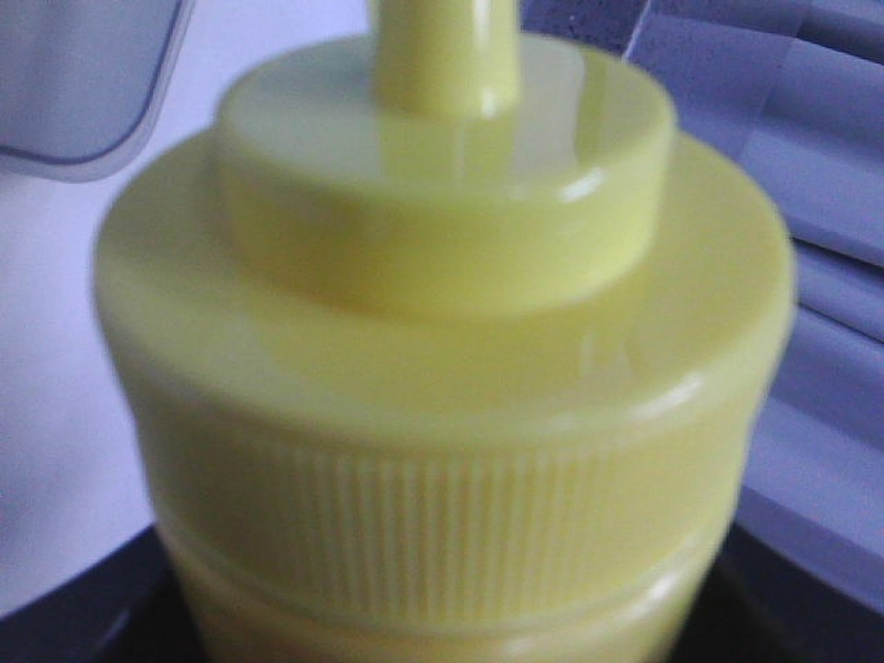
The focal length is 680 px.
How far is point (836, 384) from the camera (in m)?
0.820
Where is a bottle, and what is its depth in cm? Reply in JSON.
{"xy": [446, 318], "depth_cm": 6.1}
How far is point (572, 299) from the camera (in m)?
0.064
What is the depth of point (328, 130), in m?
0.063
